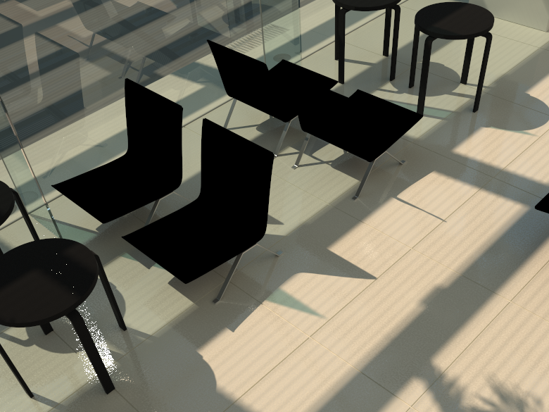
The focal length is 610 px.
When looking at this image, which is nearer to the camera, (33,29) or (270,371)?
(270,371)

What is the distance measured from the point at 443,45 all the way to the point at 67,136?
13.6 feet

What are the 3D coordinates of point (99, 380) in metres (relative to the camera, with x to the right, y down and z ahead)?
(-1.08, 1.07, 3.67)

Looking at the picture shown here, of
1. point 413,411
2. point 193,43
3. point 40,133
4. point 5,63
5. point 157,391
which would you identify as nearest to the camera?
point 413,411

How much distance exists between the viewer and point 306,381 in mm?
3718

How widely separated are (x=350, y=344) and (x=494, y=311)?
1.01m

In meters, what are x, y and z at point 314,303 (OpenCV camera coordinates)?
(0.28, 0.67, 4.23)

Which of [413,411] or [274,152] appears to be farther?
[274,152]

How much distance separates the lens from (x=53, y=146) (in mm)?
5187

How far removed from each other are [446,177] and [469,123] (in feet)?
2.83

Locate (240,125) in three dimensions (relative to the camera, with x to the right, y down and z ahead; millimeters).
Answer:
(-325, -754, 6093)

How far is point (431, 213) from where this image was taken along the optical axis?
16.0 ft

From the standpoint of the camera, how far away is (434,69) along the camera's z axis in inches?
262

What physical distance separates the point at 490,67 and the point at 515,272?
2998 mm

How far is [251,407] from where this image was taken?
359cm

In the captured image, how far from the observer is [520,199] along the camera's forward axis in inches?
195

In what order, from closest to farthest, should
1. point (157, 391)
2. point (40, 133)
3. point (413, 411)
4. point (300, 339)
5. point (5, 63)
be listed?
point (413, 411), point (157, 391), point (300, 339), point (5, 63), point (40, 133)

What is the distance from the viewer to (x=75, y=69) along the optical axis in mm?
5090

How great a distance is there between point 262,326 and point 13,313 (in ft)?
5.17

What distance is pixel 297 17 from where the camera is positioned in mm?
5989

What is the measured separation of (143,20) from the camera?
5.39 meters

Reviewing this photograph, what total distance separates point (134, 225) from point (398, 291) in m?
2.19

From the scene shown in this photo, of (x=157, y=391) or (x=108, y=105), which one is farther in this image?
(x=108, y=105)
